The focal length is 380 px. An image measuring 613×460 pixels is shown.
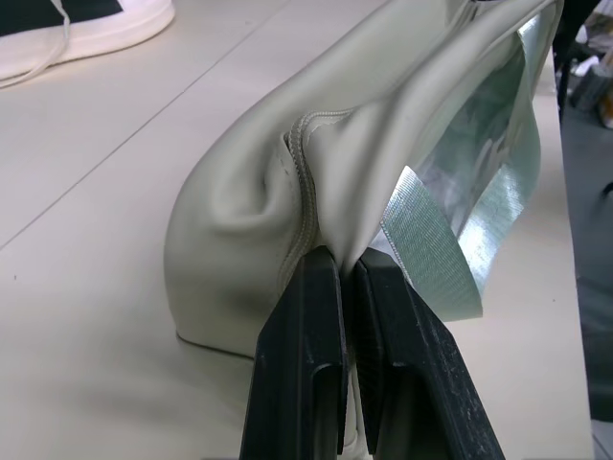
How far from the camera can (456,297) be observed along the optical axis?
5.68 inches

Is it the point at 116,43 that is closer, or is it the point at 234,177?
the point at 234,177

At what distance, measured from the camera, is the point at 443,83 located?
0.106 meters

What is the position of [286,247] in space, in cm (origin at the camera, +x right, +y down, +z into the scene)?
(-0.5, 0.4, 10.3)

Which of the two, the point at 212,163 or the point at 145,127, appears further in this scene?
the point at 145,127

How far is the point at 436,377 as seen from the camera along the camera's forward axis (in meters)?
0.059

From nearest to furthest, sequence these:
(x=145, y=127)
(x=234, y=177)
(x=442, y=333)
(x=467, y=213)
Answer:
(x=442, y=333)
(x=234, y=177)
(x=467, y=213)
(x=145, y=127)

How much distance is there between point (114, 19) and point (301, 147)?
1.503 feet

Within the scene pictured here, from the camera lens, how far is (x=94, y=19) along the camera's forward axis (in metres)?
0.418

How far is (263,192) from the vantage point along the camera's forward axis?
10.8 centimetres

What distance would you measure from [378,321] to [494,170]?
16.4cm

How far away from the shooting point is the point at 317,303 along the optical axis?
2.71 inches

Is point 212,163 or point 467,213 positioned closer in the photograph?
point 212,163

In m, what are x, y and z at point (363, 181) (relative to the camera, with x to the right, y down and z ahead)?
(0.014, -0.012, 0.091)

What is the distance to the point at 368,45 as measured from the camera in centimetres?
14.2

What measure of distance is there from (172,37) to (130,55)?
64 mm

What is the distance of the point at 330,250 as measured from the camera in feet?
0.292

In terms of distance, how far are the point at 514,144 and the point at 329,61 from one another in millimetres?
126

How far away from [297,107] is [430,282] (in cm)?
7.6

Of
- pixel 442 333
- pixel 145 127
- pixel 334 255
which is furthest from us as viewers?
pixel 145 127

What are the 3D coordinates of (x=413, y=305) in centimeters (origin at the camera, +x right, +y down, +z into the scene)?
(2.0, 1.3, 7.0)

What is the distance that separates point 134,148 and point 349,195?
298mm

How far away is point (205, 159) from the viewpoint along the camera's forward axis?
4.65 inches
